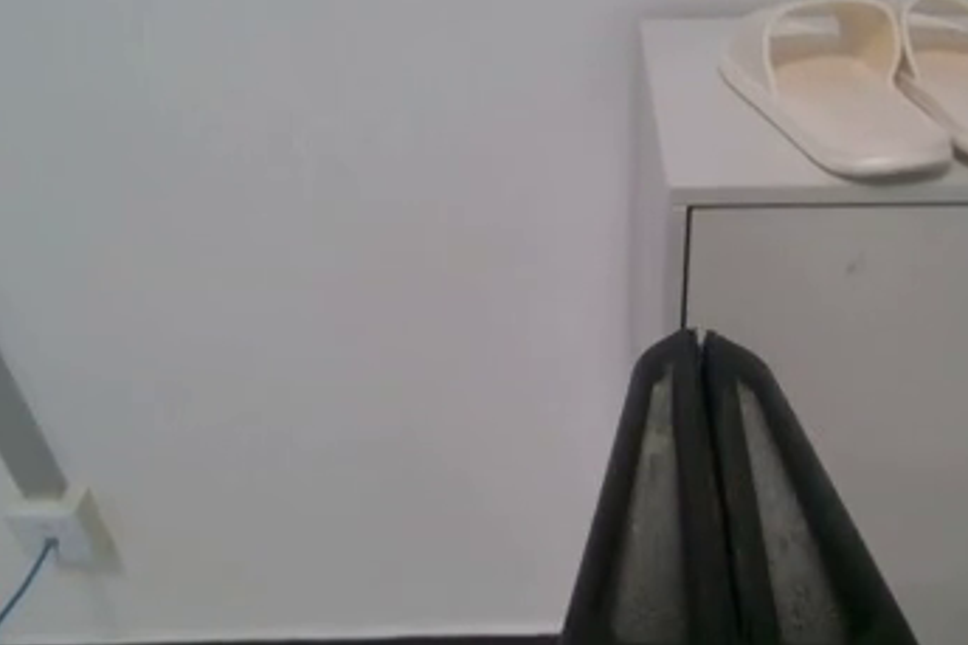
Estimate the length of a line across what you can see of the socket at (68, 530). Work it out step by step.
Actual size ≈ 6.7 cm
Endpoints: (21, 543), (100, 522)
Size in pixels = √((100 - 21)² + (543 - 522)²) = 82 px
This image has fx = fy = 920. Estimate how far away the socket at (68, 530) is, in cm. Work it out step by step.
Depth = focal length · actual size / size in pixels = 920 · 6.7 / 82 = 75.2 cm
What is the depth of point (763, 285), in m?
0.39
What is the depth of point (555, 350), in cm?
68.3
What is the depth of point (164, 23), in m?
0.54
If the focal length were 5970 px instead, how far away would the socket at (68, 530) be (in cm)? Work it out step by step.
Depth = focal length · actual size / size in pixels = 5970 · 6.7 / 82 = 487.8 cm
